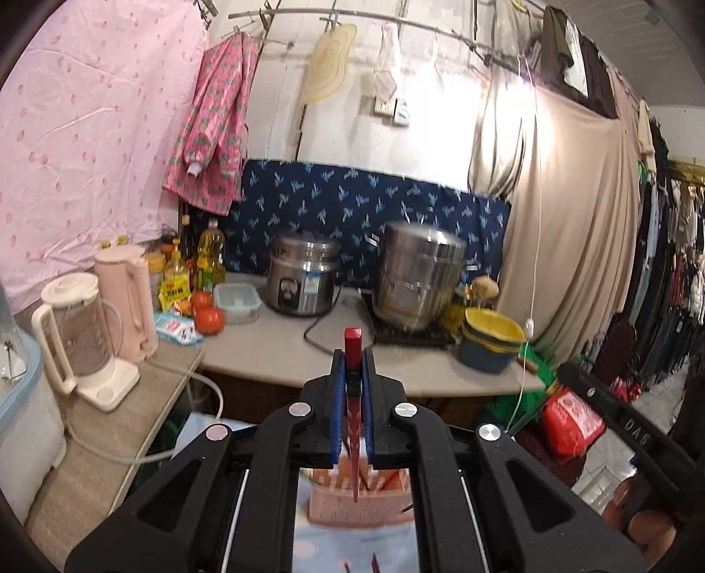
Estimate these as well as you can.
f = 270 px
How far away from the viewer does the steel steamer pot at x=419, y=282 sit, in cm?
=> 78.0
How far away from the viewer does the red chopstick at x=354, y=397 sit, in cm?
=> 11.6
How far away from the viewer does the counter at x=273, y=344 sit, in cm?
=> 73.2
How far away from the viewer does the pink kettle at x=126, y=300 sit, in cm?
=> 41.1
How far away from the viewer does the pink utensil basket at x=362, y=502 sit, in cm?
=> 26.9
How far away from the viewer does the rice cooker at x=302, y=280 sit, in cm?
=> 84.2
